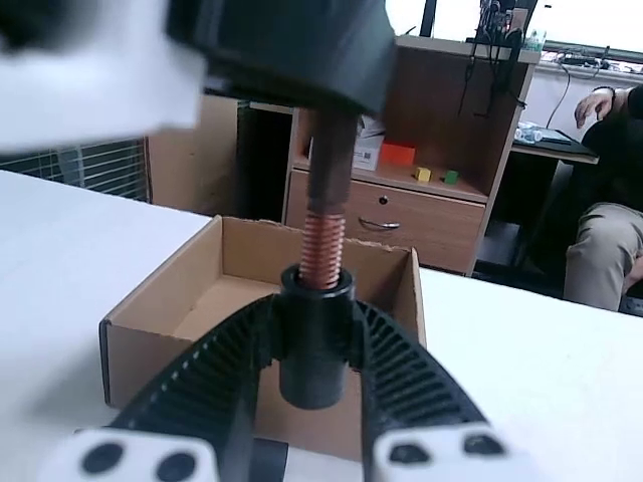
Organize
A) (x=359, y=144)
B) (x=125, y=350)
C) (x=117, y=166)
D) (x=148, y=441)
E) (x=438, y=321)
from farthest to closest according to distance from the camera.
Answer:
(x=359, y=144)
(x=117, y=166)
(x=438, y=321)
(x=125, y=350)
(x=148, y=441)

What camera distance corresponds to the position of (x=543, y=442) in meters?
0.238

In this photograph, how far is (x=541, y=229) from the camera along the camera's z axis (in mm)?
1534

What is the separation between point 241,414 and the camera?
90mm

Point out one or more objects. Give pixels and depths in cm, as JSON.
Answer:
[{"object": "sleeve", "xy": [316, 372], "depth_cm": 12.5}]

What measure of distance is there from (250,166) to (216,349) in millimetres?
1390

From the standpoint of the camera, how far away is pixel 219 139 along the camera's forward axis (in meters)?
1.228

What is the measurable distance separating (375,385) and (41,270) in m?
0.311

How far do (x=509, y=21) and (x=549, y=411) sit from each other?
0.850m

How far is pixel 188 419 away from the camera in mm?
83

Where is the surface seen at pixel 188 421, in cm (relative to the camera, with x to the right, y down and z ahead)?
(-2.4, 3.4, 8.3)

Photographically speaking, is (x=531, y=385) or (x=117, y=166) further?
(x=117, y=166)

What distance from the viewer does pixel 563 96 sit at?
1.568 metres

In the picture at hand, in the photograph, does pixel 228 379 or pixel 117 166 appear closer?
pixel 228 379

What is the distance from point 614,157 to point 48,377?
149.0 cm

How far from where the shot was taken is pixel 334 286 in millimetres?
121

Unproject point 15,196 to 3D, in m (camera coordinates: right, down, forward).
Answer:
(-0.285, -0.037, 0.430)

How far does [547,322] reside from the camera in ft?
1.127
